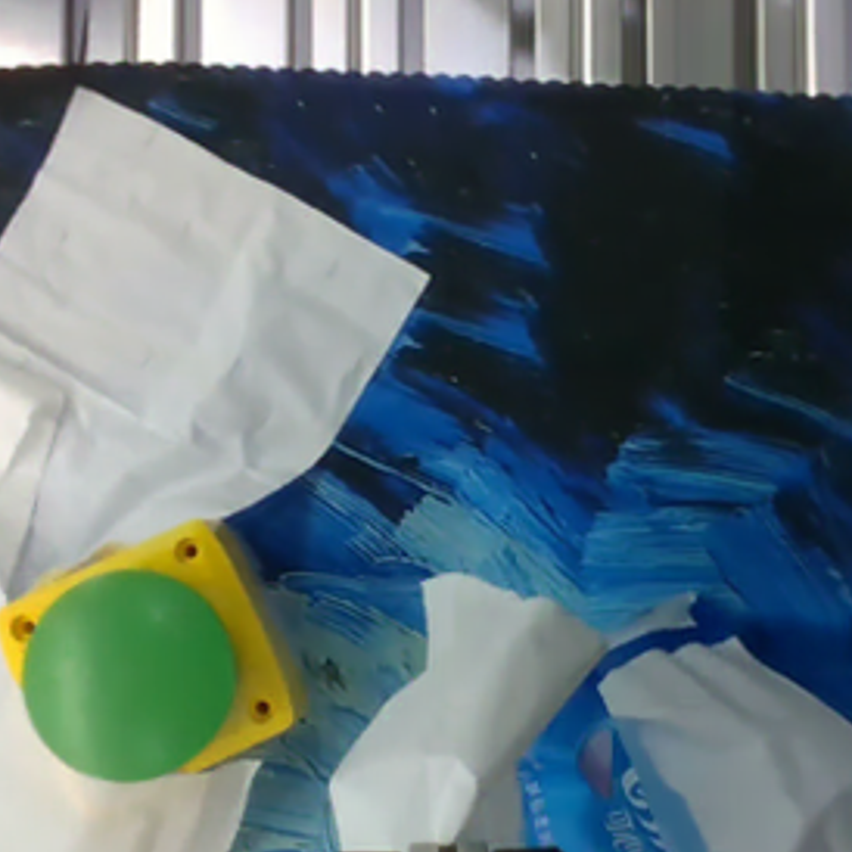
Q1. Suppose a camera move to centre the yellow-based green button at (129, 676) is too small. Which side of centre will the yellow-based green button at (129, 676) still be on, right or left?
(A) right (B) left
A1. B

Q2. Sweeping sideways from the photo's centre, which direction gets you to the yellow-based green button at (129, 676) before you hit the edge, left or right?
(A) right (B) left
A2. B

